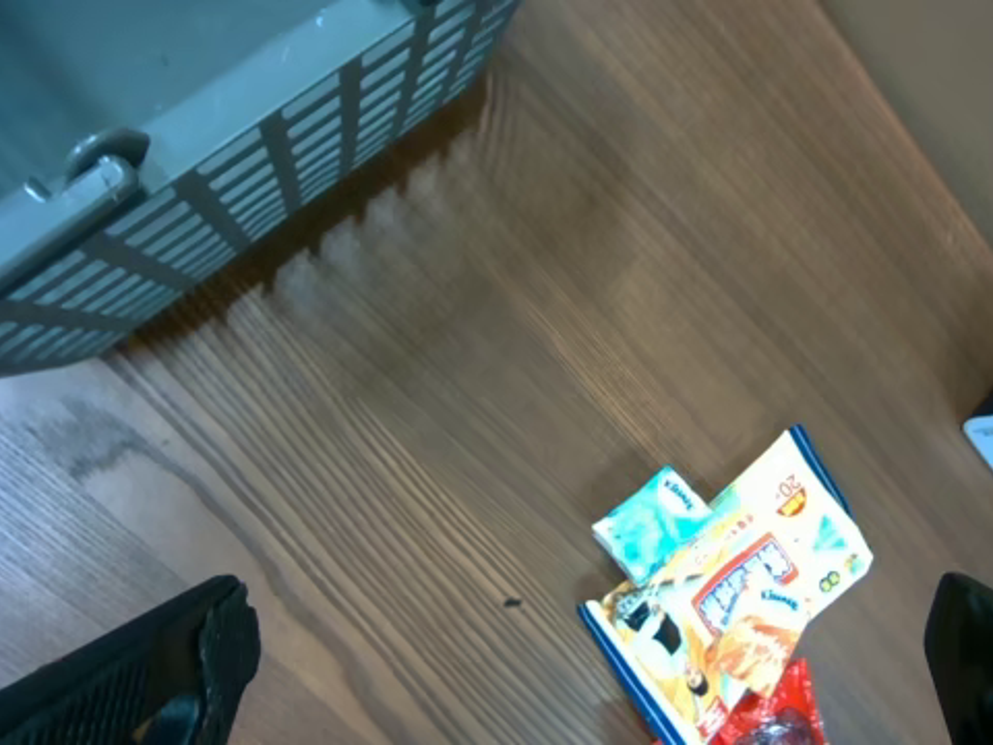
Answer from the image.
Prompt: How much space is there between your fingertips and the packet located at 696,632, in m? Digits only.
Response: 0.43

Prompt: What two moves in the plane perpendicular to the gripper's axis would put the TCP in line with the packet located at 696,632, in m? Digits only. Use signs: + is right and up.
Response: 0.07, -0.31

